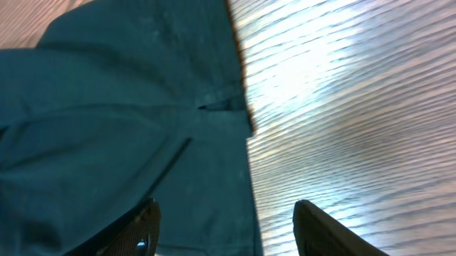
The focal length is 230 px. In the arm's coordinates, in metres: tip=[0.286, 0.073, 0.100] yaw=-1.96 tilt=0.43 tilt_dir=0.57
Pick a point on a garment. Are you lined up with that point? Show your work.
Garment: pixel (125, 130)
Where the gripper would land: (273, 145)
Error right in the picture ≈ -0.162 m
Error up in the picture ≈ 0.000 m
Picture right, in the arm's axes = (cos(yaw), sin(yaw)) = (cos(-1.96), sin(-1.96)) = (-0.379, -0.925)
Picture up, in the arm's axes = (-sin(yaw), cos(yaw)) = (0.925, -0.379)
Move = error right × picture right + error up × picture up = -0.162 × (-0.379, -0.925) + 0.000 × (0.925, -0.379) = (0.061, 0.150) m
New position = tip + move = (0.286, 0.073) + (0.061, 0.150) = (0.347, 0.223) m
Length of the move = √(0.061² + 0.150²) = 0.162 m
Lined up (within 0.02 m)? 0.162 ≥ 0.02, so no
